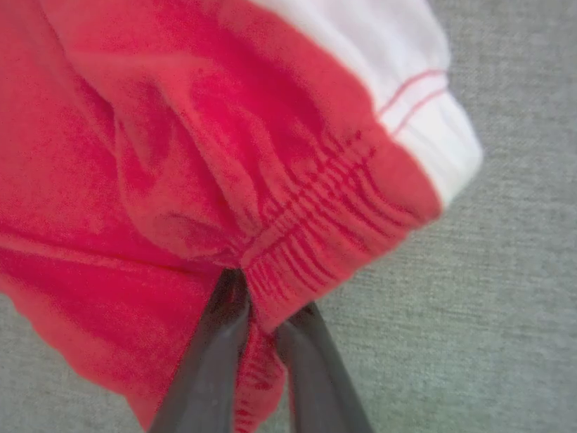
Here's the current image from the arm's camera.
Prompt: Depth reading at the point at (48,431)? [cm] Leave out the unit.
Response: 10.9

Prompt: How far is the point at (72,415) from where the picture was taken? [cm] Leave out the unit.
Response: 10.8

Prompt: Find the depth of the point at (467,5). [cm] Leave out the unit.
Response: 10.6

